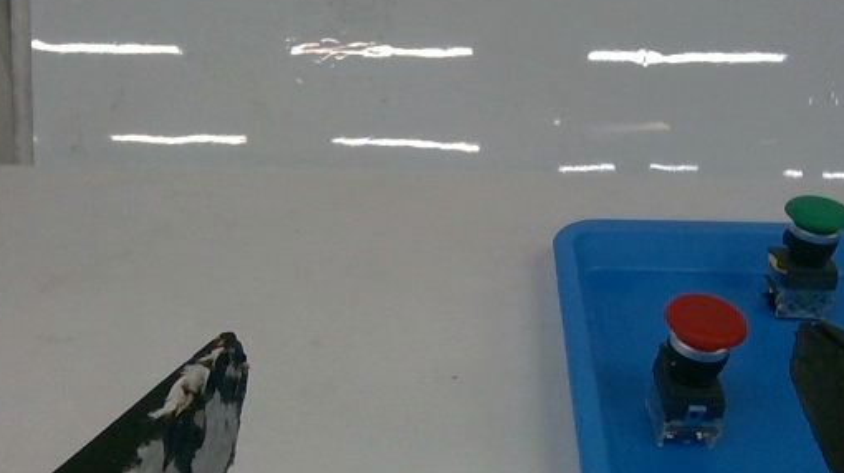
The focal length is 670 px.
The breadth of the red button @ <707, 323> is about 0.039 metres.
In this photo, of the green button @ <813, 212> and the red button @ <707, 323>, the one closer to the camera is the red button.
